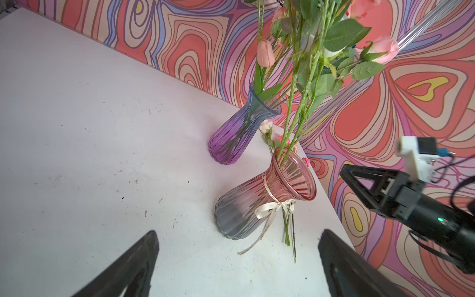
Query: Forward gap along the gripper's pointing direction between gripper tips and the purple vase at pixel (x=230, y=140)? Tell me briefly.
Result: About 350 mm along the axis.
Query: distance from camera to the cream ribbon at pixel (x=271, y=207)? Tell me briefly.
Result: Approximately 289 mm.
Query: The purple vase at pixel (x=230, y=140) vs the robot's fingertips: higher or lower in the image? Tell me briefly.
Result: The purple vase at pixel (x=230, y=140) is higher in the image.
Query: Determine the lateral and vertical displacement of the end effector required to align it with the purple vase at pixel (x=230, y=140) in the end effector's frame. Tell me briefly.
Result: Shift 19 mm left and 104 mm down.
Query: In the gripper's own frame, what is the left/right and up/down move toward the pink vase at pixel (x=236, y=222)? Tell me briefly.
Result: You'd move 2 mm left and 192 mm down.
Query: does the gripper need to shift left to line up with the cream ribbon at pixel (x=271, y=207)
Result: nope
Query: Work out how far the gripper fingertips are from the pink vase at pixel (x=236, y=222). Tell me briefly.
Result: 260 mm, roughly.
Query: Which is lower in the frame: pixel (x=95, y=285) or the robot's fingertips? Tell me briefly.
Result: In the frame, pixel (x=95, y=285) appears lower than the robot's fingertips.
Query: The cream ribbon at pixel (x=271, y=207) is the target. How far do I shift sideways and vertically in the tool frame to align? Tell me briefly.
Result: The gripper should go 59 mm right and 132 mm down.
